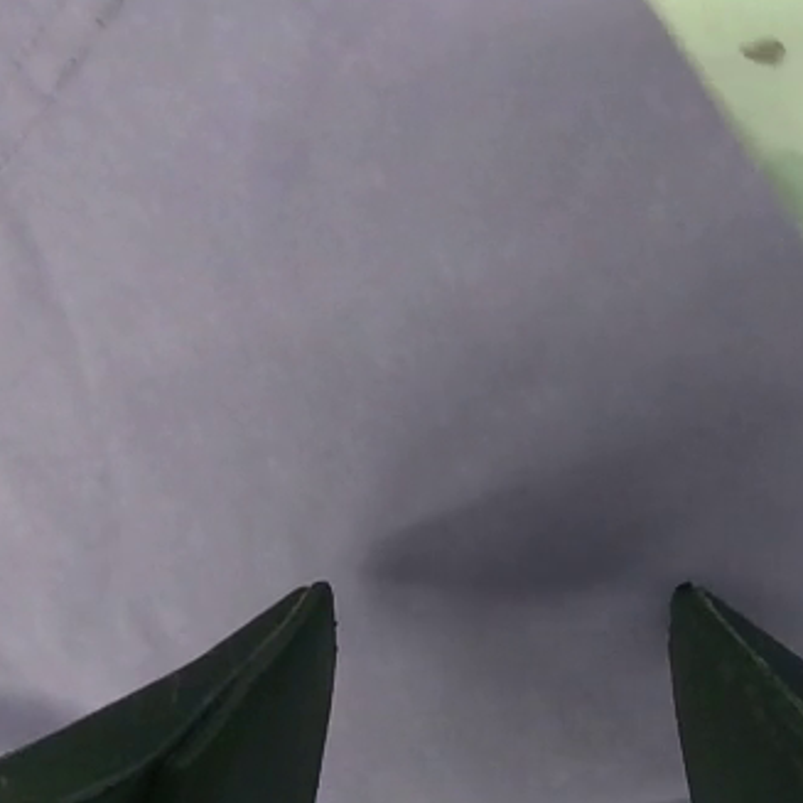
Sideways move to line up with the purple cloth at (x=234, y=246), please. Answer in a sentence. Centering the tool tip on the purple cloth at (x=234, y=246) calls for a sideways translation of 41 mm to the left.
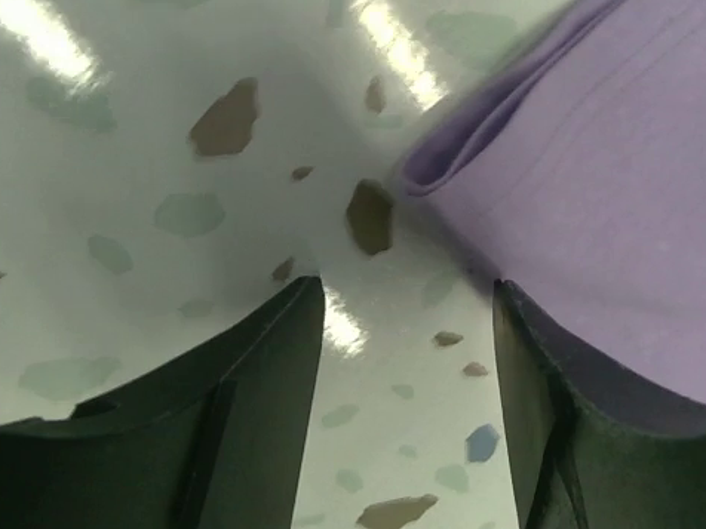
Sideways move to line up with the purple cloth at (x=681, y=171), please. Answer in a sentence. Centering the tool tip on the purple cloth at (x=681, y=171) calls for a sideways translation of 82 mm to the right.
